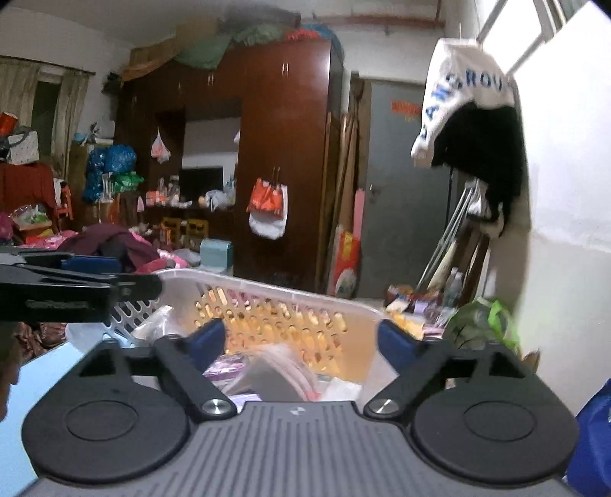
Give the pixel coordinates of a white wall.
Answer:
(564,190)

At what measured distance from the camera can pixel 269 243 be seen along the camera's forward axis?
244.5 centimetres

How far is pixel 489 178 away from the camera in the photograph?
875 mm

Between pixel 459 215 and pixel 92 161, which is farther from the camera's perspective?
pixel 92 161

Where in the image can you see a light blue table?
(38, 382)

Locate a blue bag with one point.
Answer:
(595, 439)

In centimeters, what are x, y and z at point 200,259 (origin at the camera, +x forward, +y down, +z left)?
(246.7, 4.1, 92.0)

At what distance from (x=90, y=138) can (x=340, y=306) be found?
374.0 centimetres

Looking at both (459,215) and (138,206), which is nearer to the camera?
(459,215)

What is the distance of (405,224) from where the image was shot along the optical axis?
2.408m

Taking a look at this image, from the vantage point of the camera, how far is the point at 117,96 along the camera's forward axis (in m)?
2.825

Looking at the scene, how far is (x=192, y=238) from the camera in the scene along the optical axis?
2650 millimetres

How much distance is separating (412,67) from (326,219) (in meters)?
1.824

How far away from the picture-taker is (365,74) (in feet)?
7.918

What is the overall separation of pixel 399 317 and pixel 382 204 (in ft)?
5.076

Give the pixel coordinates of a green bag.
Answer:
[481,321]

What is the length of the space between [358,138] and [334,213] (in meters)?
0.755

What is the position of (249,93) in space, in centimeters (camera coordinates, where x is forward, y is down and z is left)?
(222.8, -144.9, 46.7)

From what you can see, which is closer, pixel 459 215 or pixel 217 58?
pixel 459 215

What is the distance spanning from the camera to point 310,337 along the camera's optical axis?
0.317 m

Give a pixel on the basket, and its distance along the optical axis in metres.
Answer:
(266, 289), 0.326 metres

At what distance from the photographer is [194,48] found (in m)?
2.240
